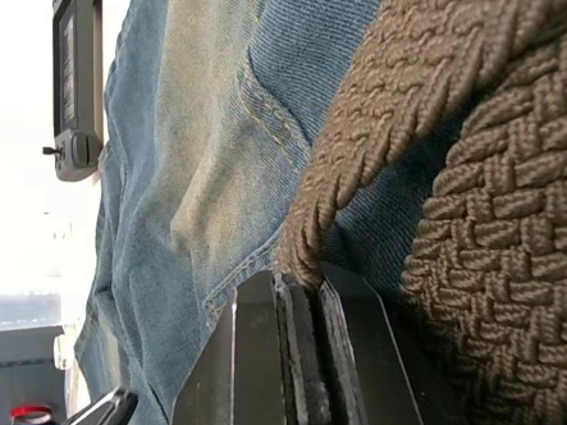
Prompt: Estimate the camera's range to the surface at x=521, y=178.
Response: 65 millimeters

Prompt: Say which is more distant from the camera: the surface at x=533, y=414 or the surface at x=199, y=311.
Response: The surface at x=199, y=311

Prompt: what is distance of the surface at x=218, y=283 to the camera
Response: 175 millimeters

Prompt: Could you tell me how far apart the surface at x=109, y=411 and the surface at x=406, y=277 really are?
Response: 152 millimeters

